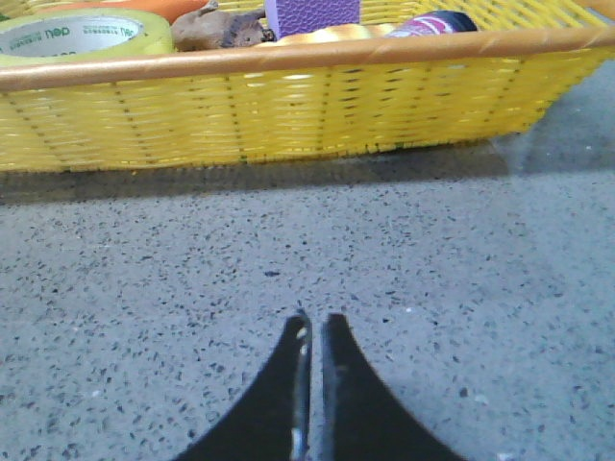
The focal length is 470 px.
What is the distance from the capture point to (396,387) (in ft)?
0.494

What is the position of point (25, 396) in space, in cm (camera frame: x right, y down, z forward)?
(-9.1, 5.6, 15.1)

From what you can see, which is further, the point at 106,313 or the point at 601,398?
the point at 106,313

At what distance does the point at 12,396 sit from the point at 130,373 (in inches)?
1.42

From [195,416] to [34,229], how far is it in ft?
0.429

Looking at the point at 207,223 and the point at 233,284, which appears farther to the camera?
the point at 207,223

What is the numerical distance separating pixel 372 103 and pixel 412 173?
0.172 ft

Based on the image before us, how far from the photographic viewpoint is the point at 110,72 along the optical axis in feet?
0.606

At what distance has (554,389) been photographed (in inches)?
5.86

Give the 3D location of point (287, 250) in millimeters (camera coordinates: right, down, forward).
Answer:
(-10, 13, 203)

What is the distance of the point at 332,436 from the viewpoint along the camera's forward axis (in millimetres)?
67

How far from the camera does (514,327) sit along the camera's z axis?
0.551 feet

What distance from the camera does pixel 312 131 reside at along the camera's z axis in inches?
8.98

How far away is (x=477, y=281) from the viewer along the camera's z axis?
186 mm

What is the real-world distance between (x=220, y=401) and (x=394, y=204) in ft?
0.403

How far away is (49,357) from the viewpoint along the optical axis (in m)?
0.163

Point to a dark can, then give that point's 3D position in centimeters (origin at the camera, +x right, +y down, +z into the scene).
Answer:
(436,20), at (6.9, -11.0, 26.0)

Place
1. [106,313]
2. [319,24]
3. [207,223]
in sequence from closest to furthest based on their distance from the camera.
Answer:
[106,313] → [207,223] → [319,24]
